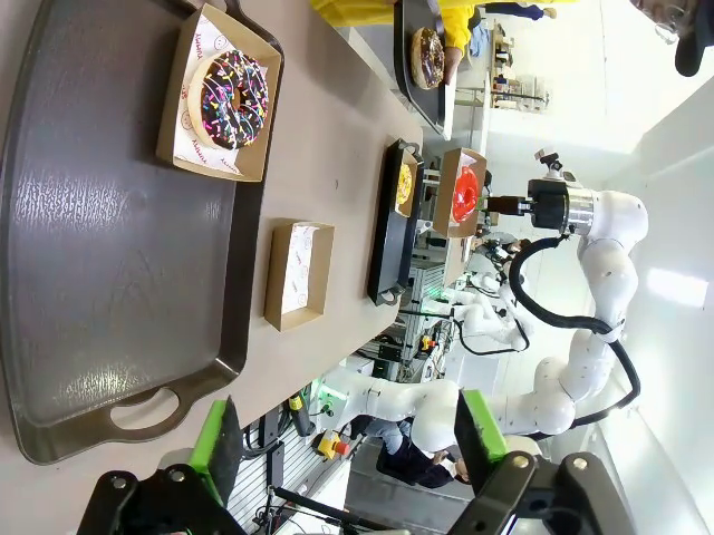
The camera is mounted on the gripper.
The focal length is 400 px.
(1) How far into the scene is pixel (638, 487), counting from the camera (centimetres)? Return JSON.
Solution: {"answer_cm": 216.1}
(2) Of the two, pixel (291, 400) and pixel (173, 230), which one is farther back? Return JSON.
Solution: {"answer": "pixel (291, 400)"}
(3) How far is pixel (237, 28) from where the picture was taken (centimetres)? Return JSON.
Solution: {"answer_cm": 32.1}
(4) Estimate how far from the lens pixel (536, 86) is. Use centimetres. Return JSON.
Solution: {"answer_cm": 393.0}
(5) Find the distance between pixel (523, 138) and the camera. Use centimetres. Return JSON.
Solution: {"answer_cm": 400.4}
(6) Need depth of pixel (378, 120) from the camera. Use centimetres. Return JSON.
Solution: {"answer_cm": 78.9}
